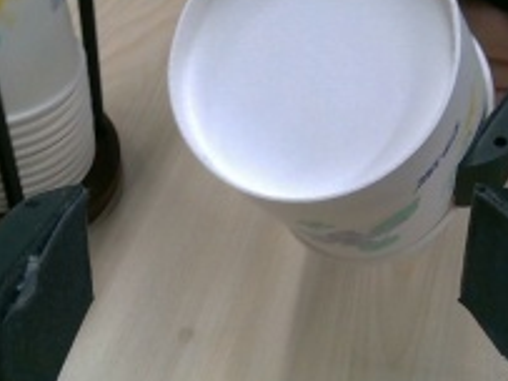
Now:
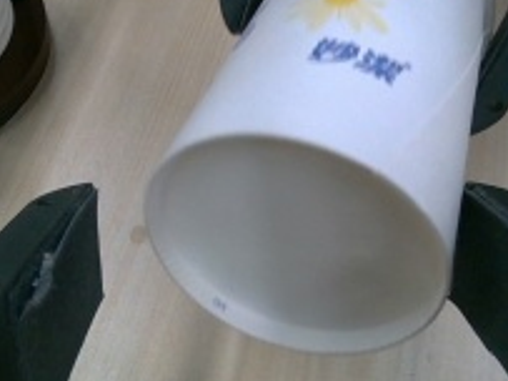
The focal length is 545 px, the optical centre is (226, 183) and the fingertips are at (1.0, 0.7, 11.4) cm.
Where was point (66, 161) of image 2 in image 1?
[127, 267]
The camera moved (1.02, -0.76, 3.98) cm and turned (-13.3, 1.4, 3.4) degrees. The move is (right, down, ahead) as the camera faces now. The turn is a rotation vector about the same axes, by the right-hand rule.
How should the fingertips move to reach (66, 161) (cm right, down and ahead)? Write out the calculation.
Same point in image 1: (127, 267)
Lens distortion: small
Corrected for the turn = (127, 267) rotated by (13.3, -1.4, -3.4) degrees = (116, 146)
Parallax in x = 116 − 66 = 50 px
Pixels from centre = 116 − 226 = -110 px
Depth = (focal length × move right − pixels from centre × move ahead) / parallax = (545 × 1.02 − (-110) × 3.98) / 50 = (555.9 − (-437.8)) / 50 = 993.7 / 50 = 19.9 cm
Right of the camera = (x − centre x) × depth / focal length = (66 − 226) × 19.9 / 545 = -5.8 cm
Down from the camera = (y − centre y) × depth / focal length = (161 − 183) × 19.9 / 545 = -0.8 cm
From the fingertips = (right, down, depth) − fingertips = (-5.8, -0.8, 19.9) − (1.0, 0.7, 11.4) = (-6.8, -1.5, 8.5) cm
Would closing now pinch that exact spot? no
